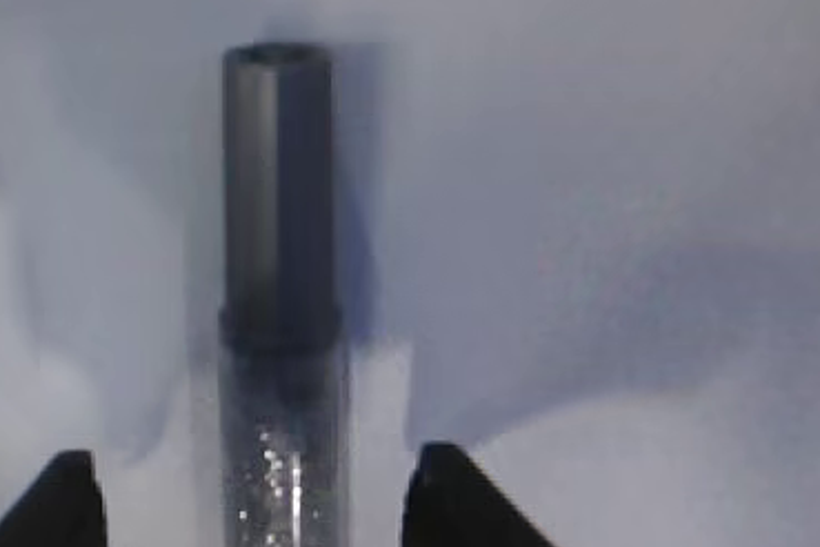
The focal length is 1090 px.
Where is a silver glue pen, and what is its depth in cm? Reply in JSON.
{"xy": [285, 363], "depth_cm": 12.0}
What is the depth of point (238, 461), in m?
0.13
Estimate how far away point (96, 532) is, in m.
0.11
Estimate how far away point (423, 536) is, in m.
0.10
